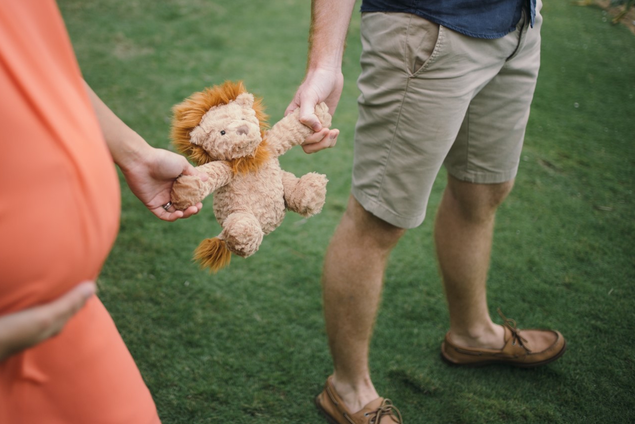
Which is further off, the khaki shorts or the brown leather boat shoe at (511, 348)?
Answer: brown leather boat shoe
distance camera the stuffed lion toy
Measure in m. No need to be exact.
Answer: 1.1
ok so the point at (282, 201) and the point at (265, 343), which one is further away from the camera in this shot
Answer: point at (265, 343)
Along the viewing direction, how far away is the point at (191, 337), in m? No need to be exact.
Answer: 1.6
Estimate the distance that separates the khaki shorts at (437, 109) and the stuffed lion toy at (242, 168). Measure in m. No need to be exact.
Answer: 0.4
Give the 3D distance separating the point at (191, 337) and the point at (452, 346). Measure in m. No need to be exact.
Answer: 0.6
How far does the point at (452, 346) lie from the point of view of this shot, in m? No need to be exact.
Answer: 1.6
